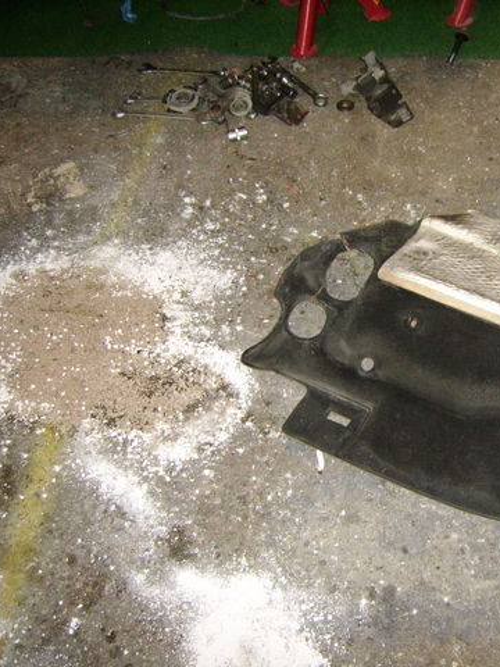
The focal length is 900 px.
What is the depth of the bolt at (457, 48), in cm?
215.8
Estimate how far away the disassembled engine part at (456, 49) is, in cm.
215.8
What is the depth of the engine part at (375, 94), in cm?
204.1
